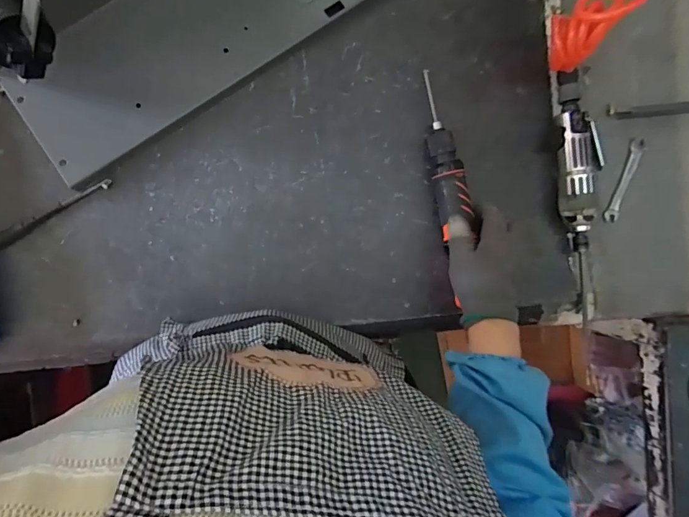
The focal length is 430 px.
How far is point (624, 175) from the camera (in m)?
0.595
